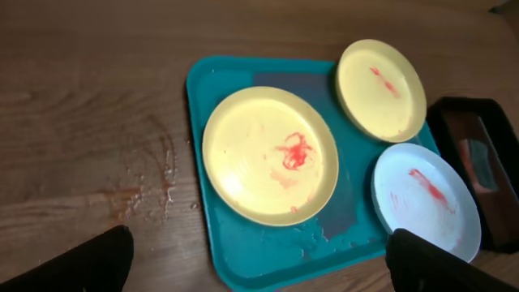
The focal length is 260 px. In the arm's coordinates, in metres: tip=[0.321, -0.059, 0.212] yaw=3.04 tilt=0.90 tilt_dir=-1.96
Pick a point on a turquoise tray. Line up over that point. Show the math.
Turquoise tray: pixel (268, 258)
Where the gripper would land: (191, 249)
Offset right in the image: about 0.088 m
Offset up in the image: about -0.008 m
Image right, in the arm's axes = (cos(yaw), sin(yaw)) = (cos(3.04), sin(3.04)) = (-0.995, 0.101)
Image up, in the arm's axes = (-sin(yaw), cos(yaw)) = (-0.101, -0.995)
Move = offset right * image right + offset up * image up = 0.088 * (-0.995, 0.101) + (-0.008) * (-0.101, -0.995) = (-0.087, 0.017) m
New position = tip + move = (0.321, -0.059) + (-0.087, 0.017) = (0.234, -0.042) m
Distance to move = sqrt((-0.087)^2 + 0.017^2) = 0.089 m
Lined up before the move (within 0.02 m)? 0.089 >= 0.02, so no
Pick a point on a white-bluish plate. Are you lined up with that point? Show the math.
White-bluish plate: pixel (420, 194)
Where the gripper would land: (191, 249)
Offset right in the image: about 0.341 m
Offset up in the image: about 0.084 m
Image right, in the arm's axes = (cos(yaw), sin(yaw)) = (cos(3.04), sin(3.04)) = (-0.995, 0.101)
Image up, in the arm's axes = (-sin(yaw), cos(yaw)) = (-0.101, -0.995)
Move = offset right * image right + offset up * image up = 0.341 * (-0.995, 0.101) + 0.084 * (-0.101, -0.995) = (-0.348, -0.049) m
New position = tip + move = (0.321, -0.059) + (-0.348, -0.049) = (-0.027, -0.108) m
Distance to move = sqrt((-0.348)^2 + (-0.049)^2) = 0.351 m
Lined up (within 0.02 m)? 0.351 >= 0.02, so no
